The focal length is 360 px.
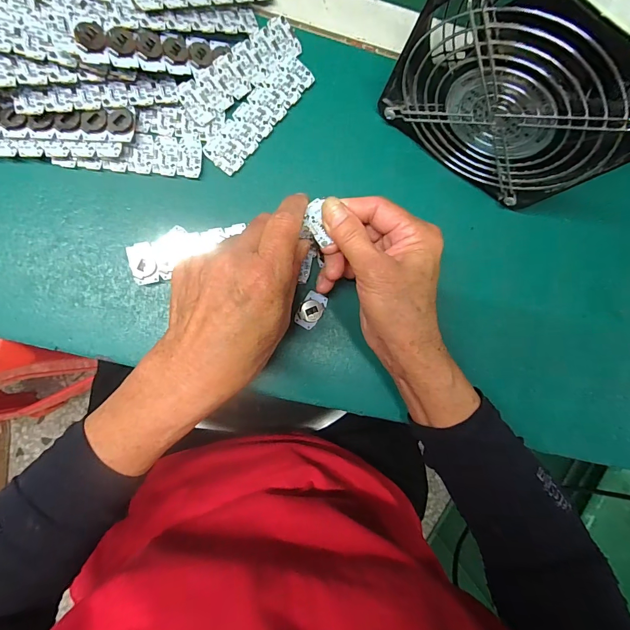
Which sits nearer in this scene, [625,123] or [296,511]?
[625,123]

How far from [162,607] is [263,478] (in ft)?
0.479

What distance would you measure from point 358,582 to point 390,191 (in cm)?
28.3

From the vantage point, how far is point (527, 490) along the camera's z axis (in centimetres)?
26.0

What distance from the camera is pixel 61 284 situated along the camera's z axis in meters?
0.268

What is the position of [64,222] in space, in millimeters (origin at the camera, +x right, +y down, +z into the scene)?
(-187, -69, 268)

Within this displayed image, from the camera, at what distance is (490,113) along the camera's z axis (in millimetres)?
233

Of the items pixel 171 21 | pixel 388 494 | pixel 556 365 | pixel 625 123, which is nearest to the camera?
pixel 625 123

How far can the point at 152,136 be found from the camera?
27.4 cm

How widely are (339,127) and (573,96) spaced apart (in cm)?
16.1

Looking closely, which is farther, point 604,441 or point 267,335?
point 604,441

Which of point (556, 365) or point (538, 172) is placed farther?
point (556, 365)

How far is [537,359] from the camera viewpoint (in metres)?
0.312

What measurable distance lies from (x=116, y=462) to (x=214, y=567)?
0.293 feet

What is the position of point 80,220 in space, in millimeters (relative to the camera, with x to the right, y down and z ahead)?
(-177, -72, 270)

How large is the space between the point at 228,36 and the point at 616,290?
38.5 centimetres

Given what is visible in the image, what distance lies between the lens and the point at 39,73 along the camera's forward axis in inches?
9.49

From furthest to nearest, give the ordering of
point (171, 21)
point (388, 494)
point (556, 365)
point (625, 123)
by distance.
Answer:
point (388, 494)
point (556, 365)
point (171, 21)
point (625, 123)

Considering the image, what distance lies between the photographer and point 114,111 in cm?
25.9

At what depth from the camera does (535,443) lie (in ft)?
1.021

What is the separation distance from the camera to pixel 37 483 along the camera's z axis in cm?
20.9

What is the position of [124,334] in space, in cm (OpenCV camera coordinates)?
(-14.5, 1.5, 27.5)

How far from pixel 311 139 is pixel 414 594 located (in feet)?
1.075
